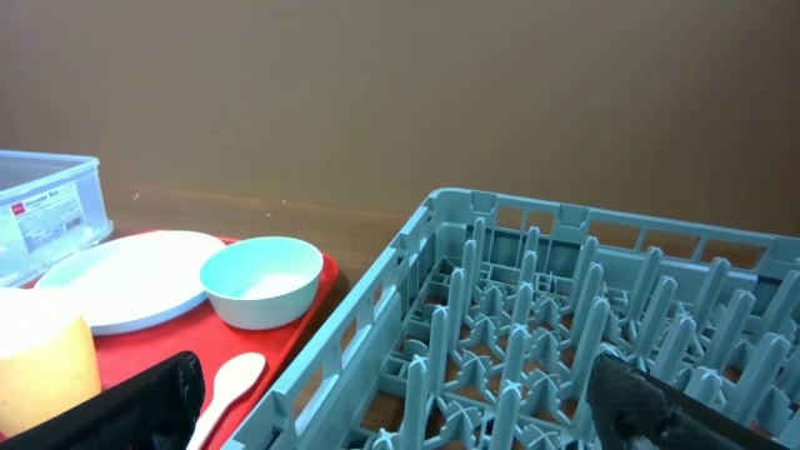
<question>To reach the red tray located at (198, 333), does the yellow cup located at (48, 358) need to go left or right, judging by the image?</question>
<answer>right</answer>
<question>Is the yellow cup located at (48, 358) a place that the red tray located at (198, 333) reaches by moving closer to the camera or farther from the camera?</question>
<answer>closer</answer>
